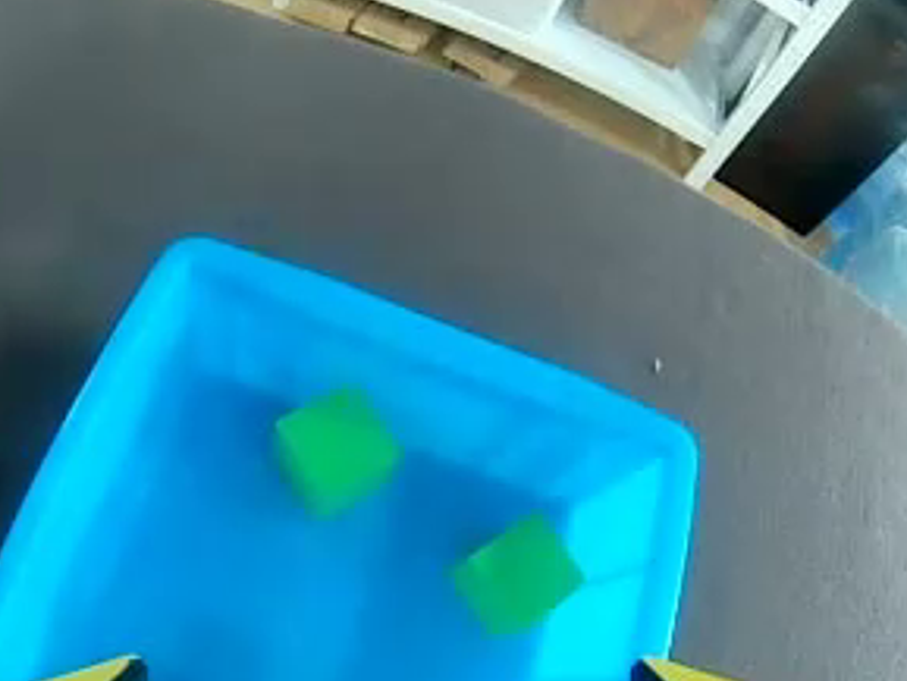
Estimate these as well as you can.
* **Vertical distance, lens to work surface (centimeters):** 23.0
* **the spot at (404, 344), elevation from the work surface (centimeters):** 6.9
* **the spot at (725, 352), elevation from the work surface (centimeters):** 0.0
